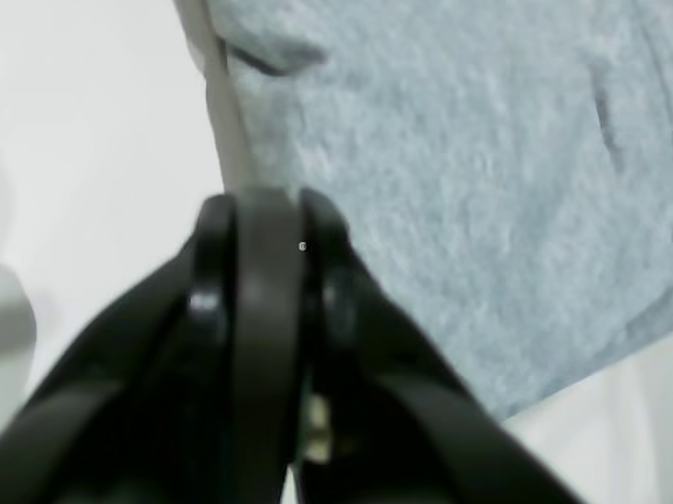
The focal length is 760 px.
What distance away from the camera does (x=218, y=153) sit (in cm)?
22.3

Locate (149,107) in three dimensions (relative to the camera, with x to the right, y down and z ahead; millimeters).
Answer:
(-52, -40, 209)

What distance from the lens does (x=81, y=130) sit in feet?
0.65

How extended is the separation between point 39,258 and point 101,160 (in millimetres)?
31

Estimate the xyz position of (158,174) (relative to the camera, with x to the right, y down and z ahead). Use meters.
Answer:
(-0.050, -0.022, 0.211)

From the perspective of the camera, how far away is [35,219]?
18.8cm

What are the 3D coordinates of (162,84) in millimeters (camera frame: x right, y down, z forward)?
(-49, -47, 212)

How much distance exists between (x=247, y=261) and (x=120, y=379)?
0.02 m

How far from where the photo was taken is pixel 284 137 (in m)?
0.23

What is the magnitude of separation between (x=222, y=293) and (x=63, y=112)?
120 mm

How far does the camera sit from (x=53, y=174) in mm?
192

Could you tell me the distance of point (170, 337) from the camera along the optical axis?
9.2 cm

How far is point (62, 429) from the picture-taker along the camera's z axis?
0.239 feet

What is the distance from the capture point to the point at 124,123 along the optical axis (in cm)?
20.5

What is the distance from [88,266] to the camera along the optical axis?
0.20m

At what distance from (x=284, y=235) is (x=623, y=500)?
1.116 ft
